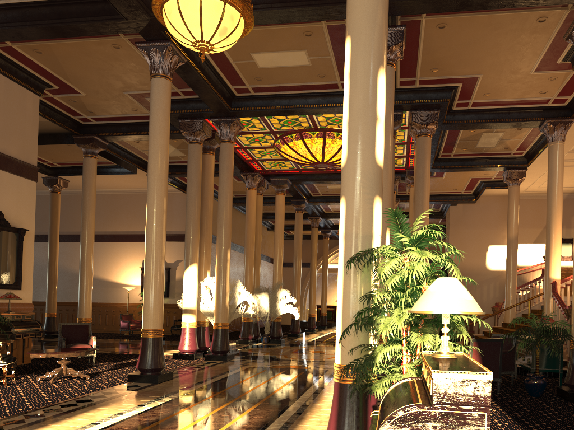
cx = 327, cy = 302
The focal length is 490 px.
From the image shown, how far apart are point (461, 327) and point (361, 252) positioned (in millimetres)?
935

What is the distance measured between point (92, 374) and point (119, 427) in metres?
4.37

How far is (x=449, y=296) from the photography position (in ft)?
8.46

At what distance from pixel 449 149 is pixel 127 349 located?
11262 mm

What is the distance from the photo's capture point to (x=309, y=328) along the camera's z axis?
2489cm

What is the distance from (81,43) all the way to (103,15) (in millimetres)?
1636

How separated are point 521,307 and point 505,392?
8.58 meters

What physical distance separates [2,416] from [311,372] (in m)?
5.55

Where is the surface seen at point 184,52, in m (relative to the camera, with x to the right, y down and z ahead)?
(-2.63, -4.56, 8.90)

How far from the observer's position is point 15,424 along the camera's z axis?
5.44m

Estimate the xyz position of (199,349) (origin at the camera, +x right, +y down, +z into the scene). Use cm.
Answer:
(-327, 124, 1278)

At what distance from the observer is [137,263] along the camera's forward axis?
21.2m

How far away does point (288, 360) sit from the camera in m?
12.2

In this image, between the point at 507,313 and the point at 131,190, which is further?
the point at 131,190

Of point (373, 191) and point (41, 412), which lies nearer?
point (373, 191)

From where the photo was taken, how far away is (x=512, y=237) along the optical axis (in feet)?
51.9

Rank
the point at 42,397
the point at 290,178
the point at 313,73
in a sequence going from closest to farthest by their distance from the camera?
the point at 42,397
the point at 313,73
the point at 290,178

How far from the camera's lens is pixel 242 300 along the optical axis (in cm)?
1246

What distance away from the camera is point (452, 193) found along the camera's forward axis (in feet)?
67.2

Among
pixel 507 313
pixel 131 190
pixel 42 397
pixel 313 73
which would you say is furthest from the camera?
pixel 131 190

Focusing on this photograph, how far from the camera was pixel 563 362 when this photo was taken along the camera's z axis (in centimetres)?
1022

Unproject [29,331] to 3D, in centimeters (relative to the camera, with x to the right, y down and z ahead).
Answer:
(-604, 60, 999)

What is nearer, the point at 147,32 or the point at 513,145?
the point at 147,32
